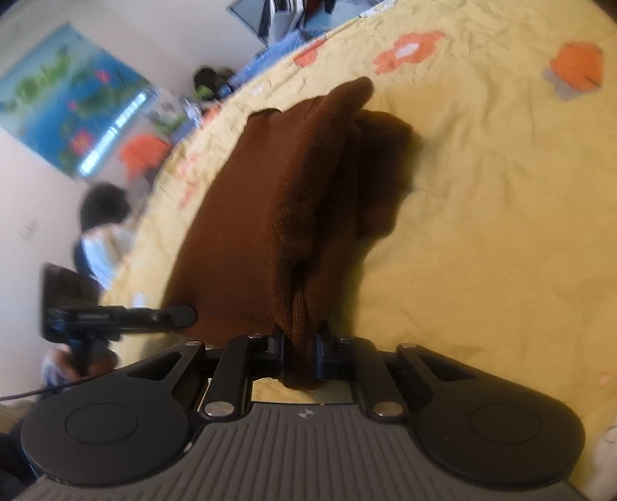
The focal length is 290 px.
the spot at 258,139 z distance from camera = 11.3 in.
the spot at 526,198 observed depth = 4.4 in.
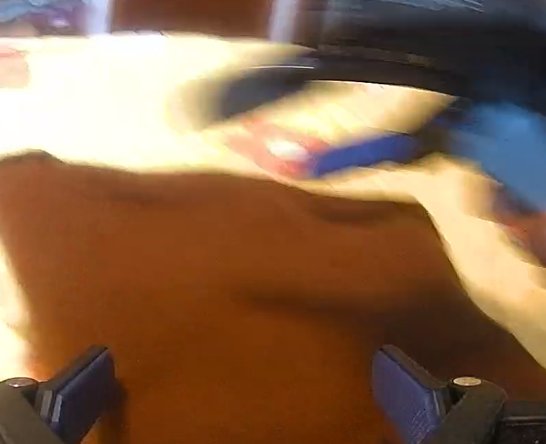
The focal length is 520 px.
the spot at 420,18 z distance from camera = 5.4 in.
the spot at 88,5 observed depth = 84.2 in.
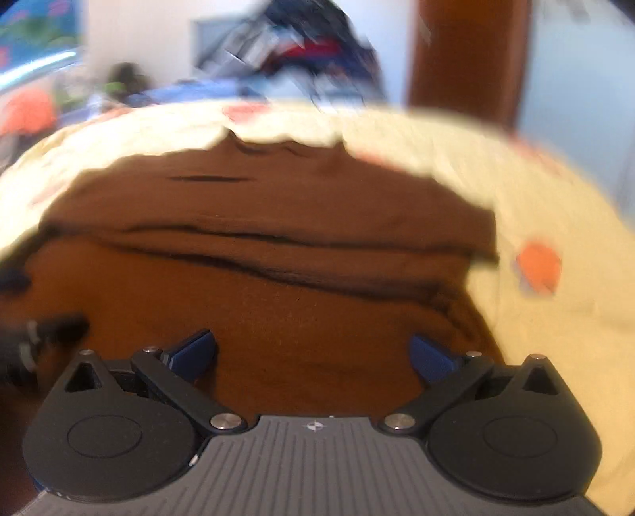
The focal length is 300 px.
the spot at 519,384 z distance from camera = 2.5 in.
the spot at 205,281 observed depth = 7.3 in.
